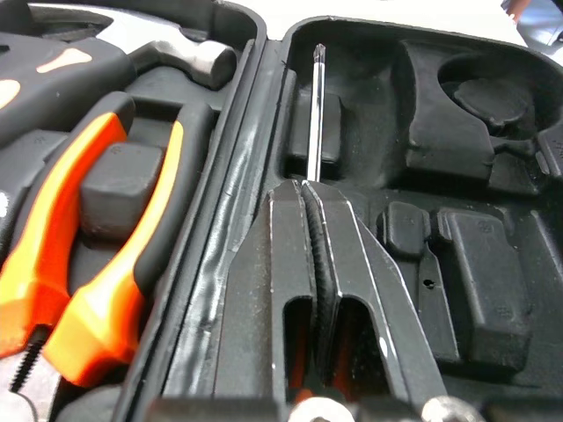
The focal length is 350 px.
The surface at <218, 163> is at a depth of 120 millimeters.
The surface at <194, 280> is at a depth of 95 millimeters.
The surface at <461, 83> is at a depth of 182 millimeters.
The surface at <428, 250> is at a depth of 123 millimeters.
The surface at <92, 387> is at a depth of 89 millimeters.
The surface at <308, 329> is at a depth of 60 millimeters.
